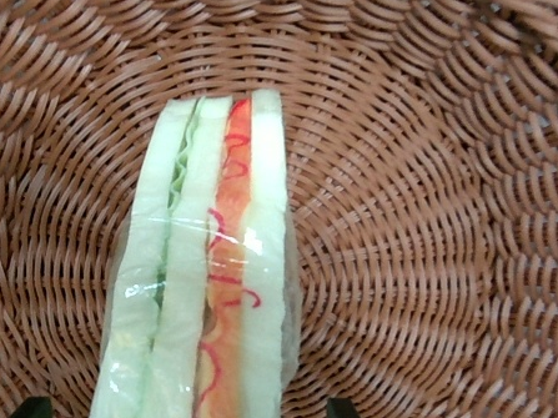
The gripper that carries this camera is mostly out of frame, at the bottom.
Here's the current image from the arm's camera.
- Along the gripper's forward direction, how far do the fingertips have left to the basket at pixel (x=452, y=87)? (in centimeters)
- 4.7 centimeters more.
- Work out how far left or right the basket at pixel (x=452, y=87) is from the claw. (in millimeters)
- Probably 101 millimeters right.
